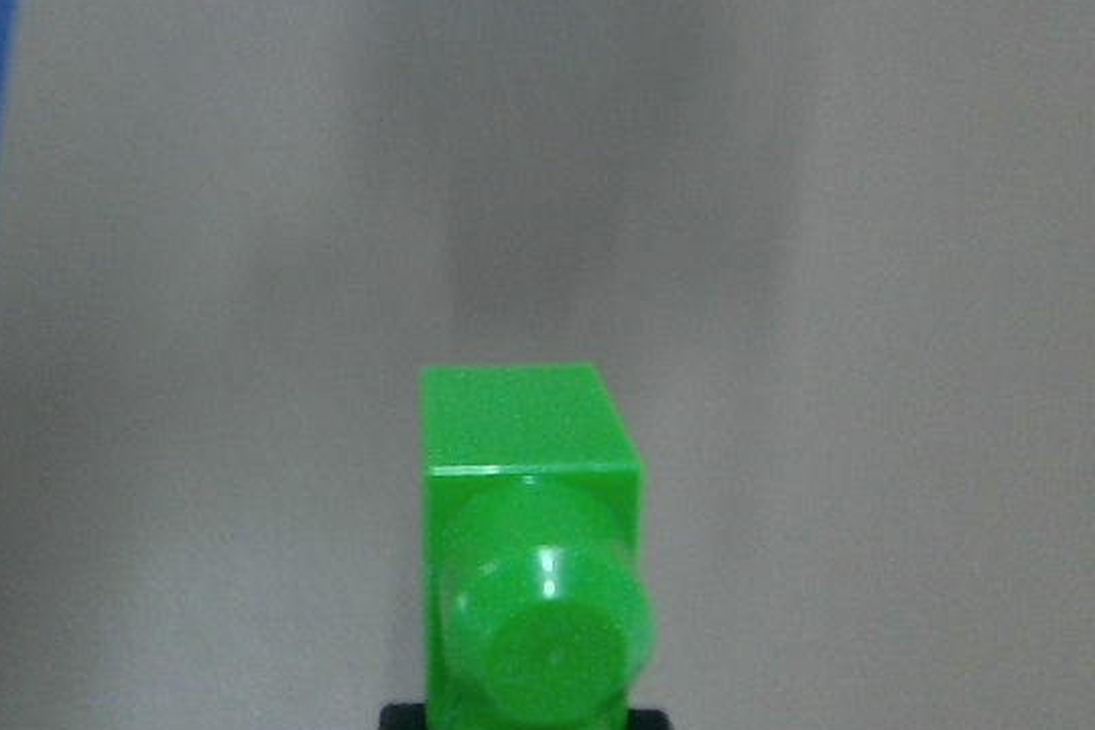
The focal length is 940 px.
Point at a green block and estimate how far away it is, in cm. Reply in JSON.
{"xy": [537, 609], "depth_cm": 10.8}
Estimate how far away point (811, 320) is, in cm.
27.7
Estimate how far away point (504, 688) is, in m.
0.110
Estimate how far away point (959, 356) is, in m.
0.280
